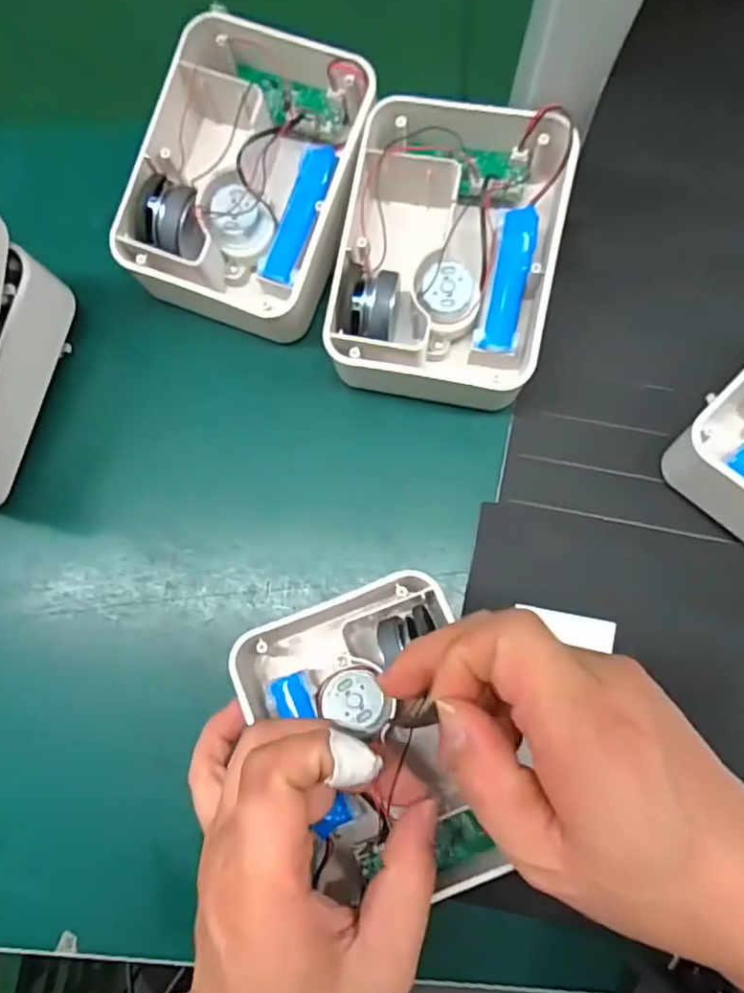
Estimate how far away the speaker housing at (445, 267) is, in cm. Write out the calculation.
Endpoints: (479, 104), (420, 400)
True span ≈ 14.9 cm
Apparent span = √((479 - 420)² + (400 - 104)²) = 302 px
Focal length ≈ 610 px
Distance = focal length · true span / apparent span = 610 · 14.9 / 302 = 30.1 cm
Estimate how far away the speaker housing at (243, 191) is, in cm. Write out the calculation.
Endpoints: (296, 35), (194, 313)
True span ≈ 15.2 cm
Apparent span = √((296 - 194)² + (313 - 35)²) = 296 px
Distance = focal length · true span / apparent span = 610 · 15.2 / 296 = 31.3 cm
